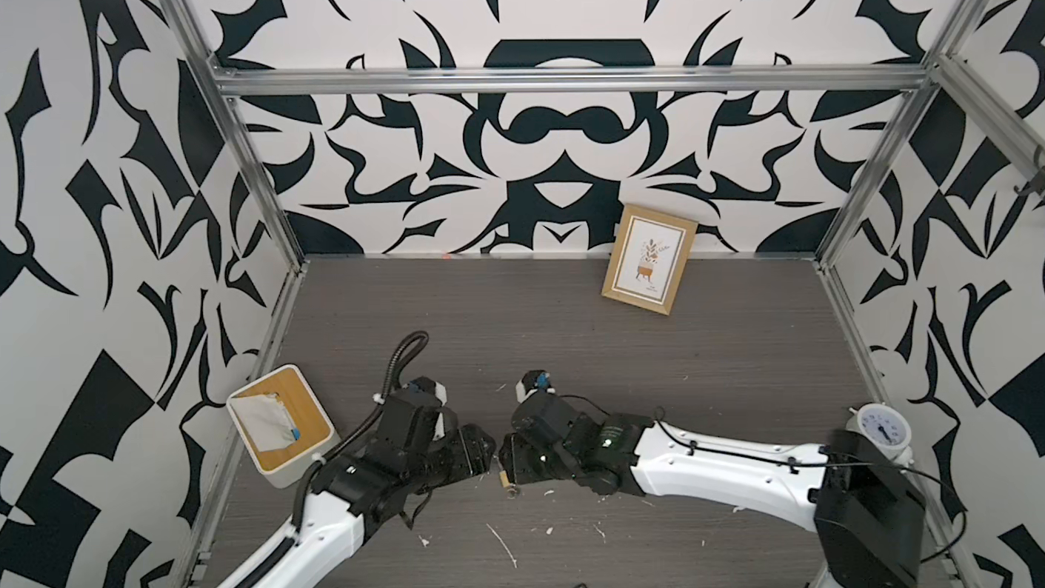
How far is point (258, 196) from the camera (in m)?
1.115
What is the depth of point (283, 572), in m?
0.481
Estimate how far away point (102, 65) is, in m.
0.731
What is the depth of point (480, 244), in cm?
125.7
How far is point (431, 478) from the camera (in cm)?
69.2
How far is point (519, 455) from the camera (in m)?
0.736
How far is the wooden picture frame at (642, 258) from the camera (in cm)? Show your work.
Actual size ~ 19.5 cm
Endpoints: (627, 304), (656, 211)
Size in the image = sqrt((656 - 627)**2 + (304 - 211)**2) = 97 px
Focal length ~ 560 px
Depth = focal length * actual size / size in the image = 560 * 19.5 / 97 = 112.6 cm
